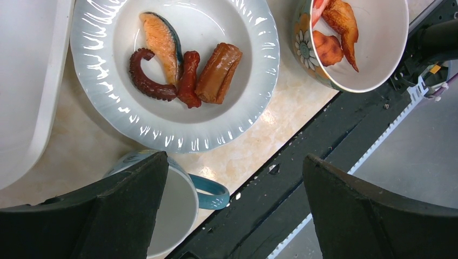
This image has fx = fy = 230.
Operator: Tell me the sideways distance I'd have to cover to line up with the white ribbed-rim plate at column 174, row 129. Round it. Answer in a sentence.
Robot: With respect to the gripper tips, the lateral displacement of the white ribbed-rim plate at column 174, row 129 is 6 cm to the left.
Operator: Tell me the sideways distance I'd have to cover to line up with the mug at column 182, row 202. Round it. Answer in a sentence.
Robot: With respect to the gripper tips, the lateral displacement of the mug at column 182, row 202 is 4 cm to the left.
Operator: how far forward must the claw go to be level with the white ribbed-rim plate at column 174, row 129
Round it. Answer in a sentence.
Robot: The approach depth from the fingertips to the white ribbed-rim plate at column 174, row 129 is about 8 cm.
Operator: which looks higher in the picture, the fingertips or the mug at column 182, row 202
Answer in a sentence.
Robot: The fingertips are higher in the picture.
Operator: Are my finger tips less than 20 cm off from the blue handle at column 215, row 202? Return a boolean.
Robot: true
